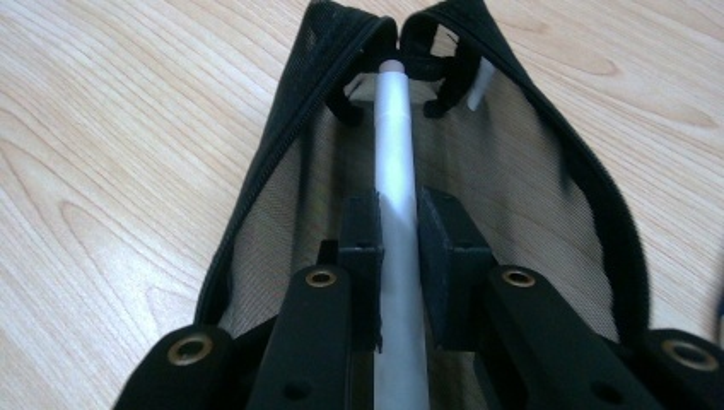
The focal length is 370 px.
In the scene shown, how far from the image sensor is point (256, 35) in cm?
19.6

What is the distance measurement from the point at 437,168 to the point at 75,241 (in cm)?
16.1

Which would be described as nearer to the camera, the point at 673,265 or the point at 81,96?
the point at 673,265

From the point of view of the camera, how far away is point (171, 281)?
152 mm

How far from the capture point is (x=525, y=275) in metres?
0.07

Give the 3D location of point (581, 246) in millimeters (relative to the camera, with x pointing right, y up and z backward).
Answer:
(94, -18, -157)

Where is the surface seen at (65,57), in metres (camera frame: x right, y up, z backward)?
(-0.154, 0.077, -0.191)

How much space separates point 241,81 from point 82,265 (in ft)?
0.36

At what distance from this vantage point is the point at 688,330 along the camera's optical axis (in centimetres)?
14.5

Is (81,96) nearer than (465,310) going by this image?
No

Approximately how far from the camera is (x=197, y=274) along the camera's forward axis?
0.503 ft

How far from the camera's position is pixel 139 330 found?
14.6cm

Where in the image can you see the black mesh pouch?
(282,214)

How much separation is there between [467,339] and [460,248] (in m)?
0.02

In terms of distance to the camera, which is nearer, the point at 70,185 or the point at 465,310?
the point at 465,310

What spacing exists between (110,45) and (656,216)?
10.96 inches

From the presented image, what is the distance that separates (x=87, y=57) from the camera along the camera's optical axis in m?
0.19

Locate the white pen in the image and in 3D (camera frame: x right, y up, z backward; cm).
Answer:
[400, 171], at (1.2, 1.0, -11.8)

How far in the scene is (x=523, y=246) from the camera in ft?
0.52
